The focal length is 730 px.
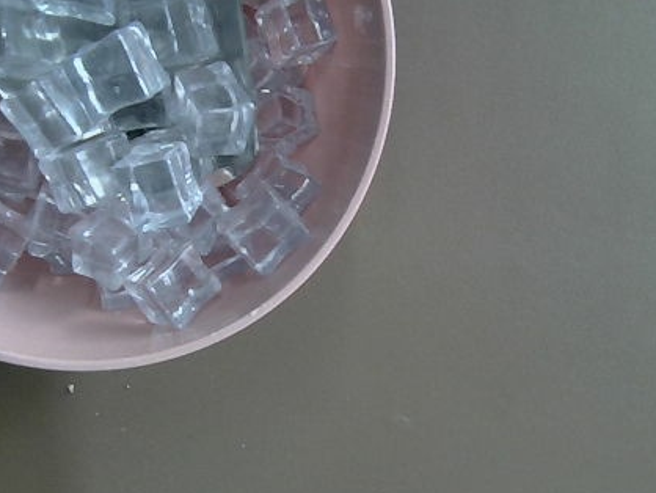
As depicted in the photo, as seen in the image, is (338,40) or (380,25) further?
(338,40)

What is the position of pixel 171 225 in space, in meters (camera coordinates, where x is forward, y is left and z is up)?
(0.244, 0.053, 0.007)

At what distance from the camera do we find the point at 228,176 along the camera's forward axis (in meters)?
0.261

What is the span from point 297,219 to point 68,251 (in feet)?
0.287

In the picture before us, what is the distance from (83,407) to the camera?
1.077 ft

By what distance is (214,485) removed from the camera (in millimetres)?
341

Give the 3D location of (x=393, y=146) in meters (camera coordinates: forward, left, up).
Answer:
(0.342, -0.030, 0.046)

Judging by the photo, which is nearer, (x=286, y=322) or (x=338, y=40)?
(x=338, y=40)

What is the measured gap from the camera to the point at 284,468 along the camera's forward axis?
1.135 ft

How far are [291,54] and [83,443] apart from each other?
0.199 m

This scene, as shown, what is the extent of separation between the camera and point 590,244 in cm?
36.2

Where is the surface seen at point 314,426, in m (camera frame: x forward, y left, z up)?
(0.347, 0.006, -0.087)

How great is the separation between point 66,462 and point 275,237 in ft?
0.527

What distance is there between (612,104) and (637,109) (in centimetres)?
1.3

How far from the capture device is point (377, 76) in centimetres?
24.9

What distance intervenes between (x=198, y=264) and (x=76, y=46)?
8.3 cm

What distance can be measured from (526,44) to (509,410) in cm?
17.7

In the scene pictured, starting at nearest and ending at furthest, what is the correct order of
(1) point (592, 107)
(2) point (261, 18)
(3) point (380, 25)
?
(3) point (380, 25) < (2) point (261, 18) < (1) point (592, 107)

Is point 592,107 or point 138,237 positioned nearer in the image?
point 138,237

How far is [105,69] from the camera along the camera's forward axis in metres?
0.229

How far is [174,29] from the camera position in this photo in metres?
0.238

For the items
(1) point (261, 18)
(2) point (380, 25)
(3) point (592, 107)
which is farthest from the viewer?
(3) point (592, 107)

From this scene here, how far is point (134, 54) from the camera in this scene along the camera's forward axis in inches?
8.97
